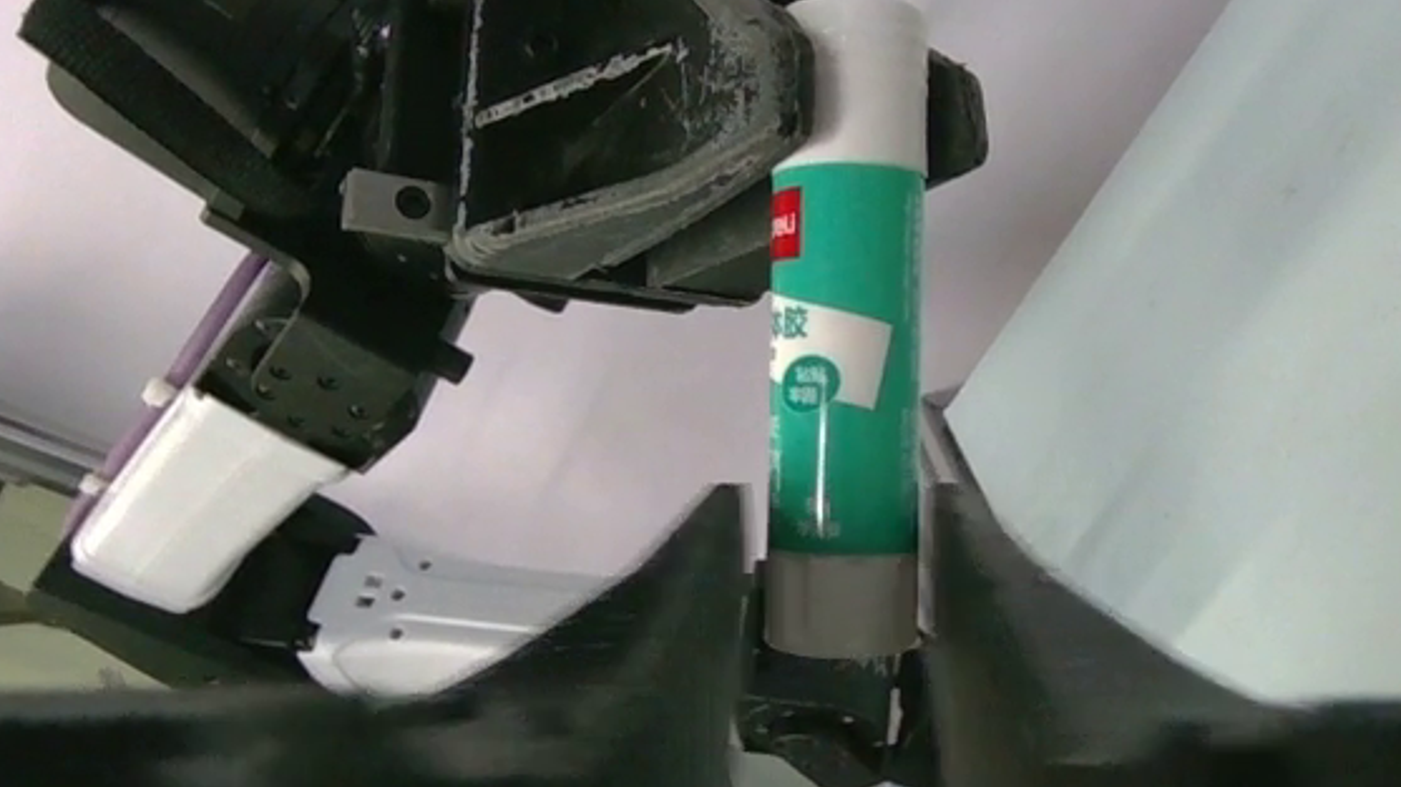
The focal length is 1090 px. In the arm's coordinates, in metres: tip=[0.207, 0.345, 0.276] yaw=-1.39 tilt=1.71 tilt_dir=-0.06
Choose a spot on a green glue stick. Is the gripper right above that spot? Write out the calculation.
Green glue stick: at (848, 184)
Spot straight below the gripper: below the image
Gap right in the image ≈ 0.039 m
Gap up in the image ≈ 0.006 m
Image right, in the arm's axes = (cos(yaw), sin(yaw)) = (cos(-1.39), sin(-1.39)) = (0.180, -0.984)
Image up, in the arm's axes = (-sin(yaw), cos(yaw)) = (0.984, 0.180)
Move = gap right * image right + gap up * image up = 0.039 * (0.180, -0.984) + 0.006 * (0.984, 0.180) = (0.013, -0.037) m
Goal = tip + move = (0.207, 0.345) + (0.013, -0.037) = (0.220, 0.308) m
Length of the move = sqrt(0.013^2 + (-0.037)^2) = 0.039 m
Lined up (within 0.02 m)? 0.039 >= 0.02, so no
